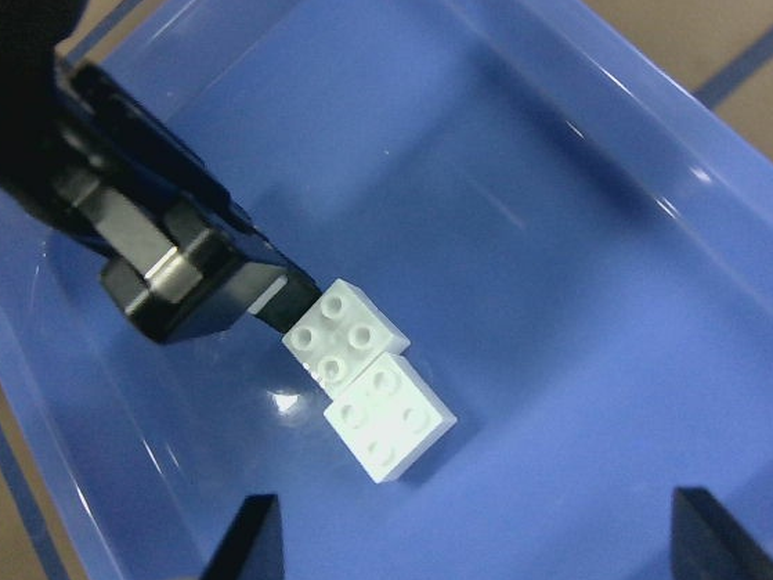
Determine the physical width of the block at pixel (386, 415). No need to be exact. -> 3 centimetres
